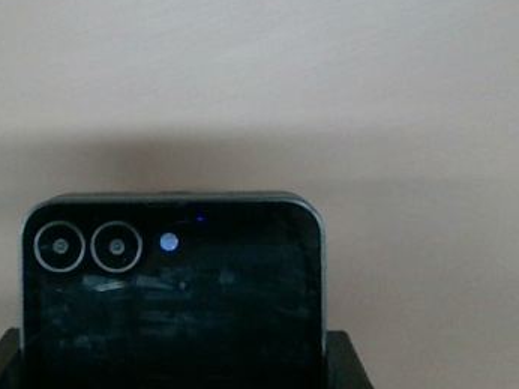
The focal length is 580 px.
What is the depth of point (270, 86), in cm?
21.8
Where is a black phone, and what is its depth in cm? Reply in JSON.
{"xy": [173, 308], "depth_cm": 13.3}
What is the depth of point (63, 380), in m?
0.133
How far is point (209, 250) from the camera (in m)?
0.133
